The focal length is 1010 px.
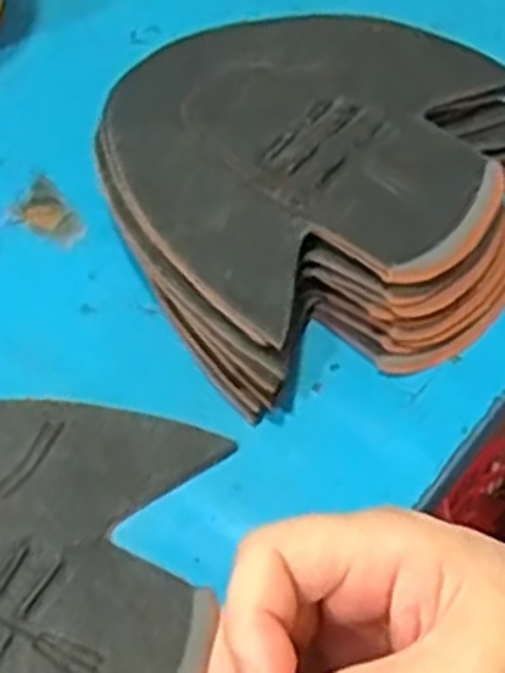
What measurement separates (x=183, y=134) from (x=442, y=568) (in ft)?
0.85

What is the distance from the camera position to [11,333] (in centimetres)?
42.8

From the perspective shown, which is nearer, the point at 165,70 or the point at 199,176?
the point at 199,176

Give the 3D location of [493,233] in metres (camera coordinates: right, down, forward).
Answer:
(0.104, -0.043, 0.447)

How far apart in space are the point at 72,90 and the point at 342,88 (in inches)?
5.61

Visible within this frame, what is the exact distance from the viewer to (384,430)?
407 mm

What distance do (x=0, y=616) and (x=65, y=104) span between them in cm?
27.8

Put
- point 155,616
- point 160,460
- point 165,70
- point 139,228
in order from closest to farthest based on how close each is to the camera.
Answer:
point 155,616 < point 160,460 < point 139,228 < point 165,70

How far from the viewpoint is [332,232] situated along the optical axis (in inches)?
16.76

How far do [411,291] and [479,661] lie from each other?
0.20m

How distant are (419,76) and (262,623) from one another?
1.036ft

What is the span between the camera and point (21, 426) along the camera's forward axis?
15.32 inches

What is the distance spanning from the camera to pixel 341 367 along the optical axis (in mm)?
424

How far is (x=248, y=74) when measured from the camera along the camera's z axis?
1.598 feet

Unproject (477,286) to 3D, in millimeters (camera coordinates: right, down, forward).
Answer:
(95, -20, 434)

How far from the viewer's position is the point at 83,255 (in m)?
0.46

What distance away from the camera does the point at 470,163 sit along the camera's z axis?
457mm

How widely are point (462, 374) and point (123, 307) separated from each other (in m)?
0.15

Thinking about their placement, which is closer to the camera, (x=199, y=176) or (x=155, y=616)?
(x=155, y=616)

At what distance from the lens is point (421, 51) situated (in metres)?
0.50

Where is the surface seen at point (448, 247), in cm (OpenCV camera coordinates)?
(8.1, -3.6, 42.9)

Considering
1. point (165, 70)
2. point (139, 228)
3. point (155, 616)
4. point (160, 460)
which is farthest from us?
point (165, 70)
